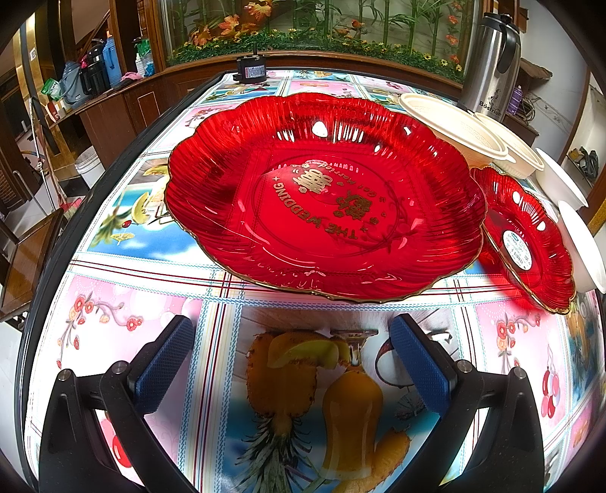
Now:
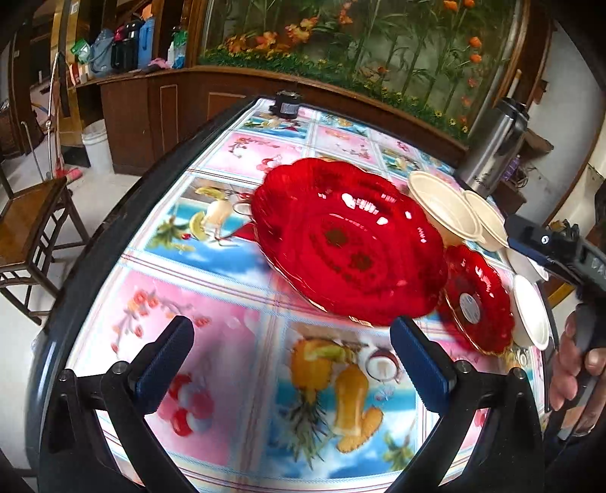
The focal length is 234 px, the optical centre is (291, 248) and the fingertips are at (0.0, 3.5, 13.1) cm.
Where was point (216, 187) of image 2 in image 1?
[164, 163]
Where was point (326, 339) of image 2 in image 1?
[304, 330]
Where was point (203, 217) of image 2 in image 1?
[146, 198]
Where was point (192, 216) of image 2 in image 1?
[136, 200]
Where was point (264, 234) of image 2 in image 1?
[199, 196]
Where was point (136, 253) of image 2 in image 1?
[81, 255]
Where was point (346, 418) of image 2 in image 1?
[345, 455]
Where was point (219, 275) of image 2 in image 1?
[155, 260]
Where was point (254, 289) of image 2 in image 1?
[196, 270]
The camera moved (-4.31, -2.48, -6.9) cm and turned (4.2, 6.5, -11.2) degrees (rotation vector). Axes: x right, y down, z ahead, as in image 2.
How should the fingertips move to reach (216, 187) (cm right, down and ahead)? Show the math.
In image 1: (164, 163)
Lens distortion: too large to triangulate
Depth ~ 25.9 cm
Right of the camera ~ -8.8 cm
Down from the camera ~ -7.2 cm
From the fingertips = (right, down, depth) - fingertips = (-8.8, -7.2, 25.9) - (0.0, 3.5, 13.1) = (-8.8, -10.7, 12.8) cm
Would the fingertips close on that exact spot? no
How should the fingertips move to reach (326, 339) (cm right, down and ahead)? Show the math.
In image 1: (304, 330)
Lens distortion: small
With the camera's turn undone = (304, 330) rotated by (-4.2, -6.5, 11.2) degrees = (259, 348)
Parallax in x = 259 - 326 = -67 px
Pixels from centre = 259 - 291 = -32 px
Depth = (focal length * move right - pixels from centre * move ahead) / parallax = (234 * (-4.31) - (-32) * (-6.9)) / (-67) = (-1008.54 - 220.8) / (-67) = -1229.34 / (-67) = 18.3 cm
Right of the camera ~ 2.9 cm
Down from the camera ~ 7.6 cm
From the fingertips = (right, down, depth) - fingertips = (2.9, 7.6, 18.3) - (0.0, 3.5, 13.1) = (2.9, 4.1, 5.2) cm
Would the fingertips close on that exact spot? no
